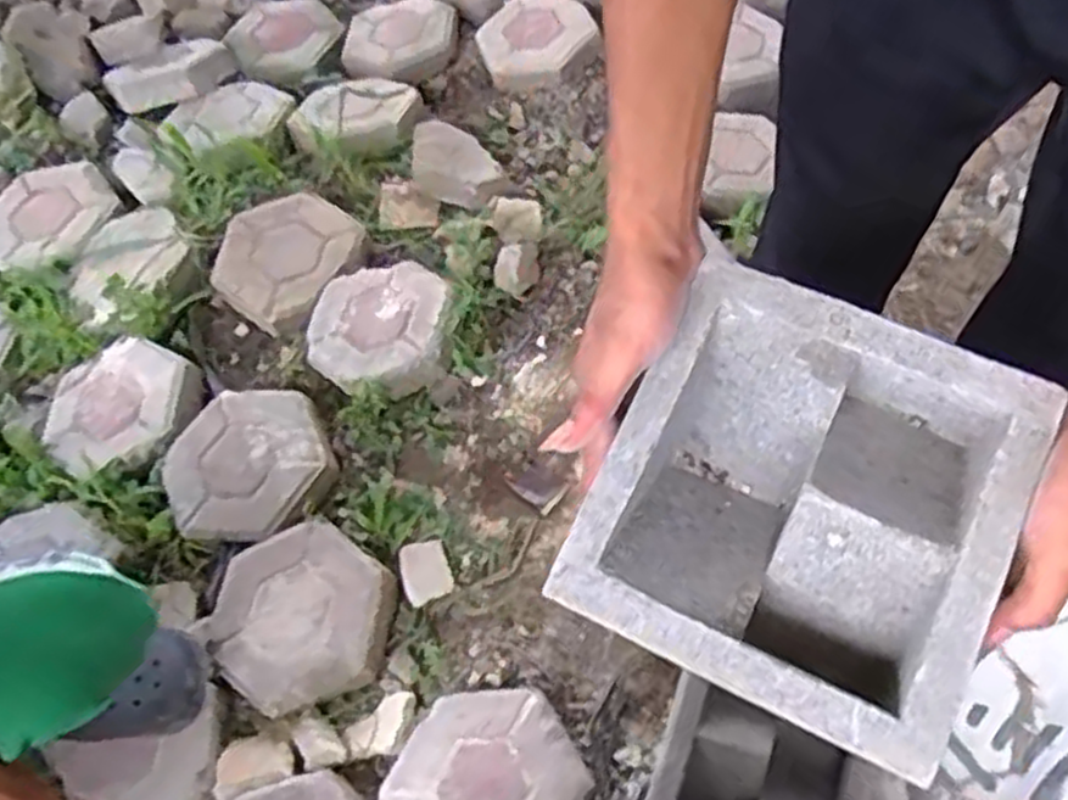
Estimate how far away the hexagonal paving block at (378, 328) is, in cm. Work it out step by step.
Opposite edges: (306, 328), (444, 328)
Actual size ≈ 19.0 cm
Apparent size = 444 - 306 = 138 px
Focal length ≈ 920 px
Depth = focal length × actual size / apparent size = 920 × 19.0 / 138 = 126.7 cm
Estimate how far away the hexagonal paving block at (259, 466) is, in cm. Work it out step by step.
Opposite edges: (160, 466), (337, 466)
Actual size ≈ 22.4 cm
Apparent size = 337 - 160 = 177 px
Depth = focal length × actual size / apparent size = 920 × 22.4 / 177 = 116.4 cm
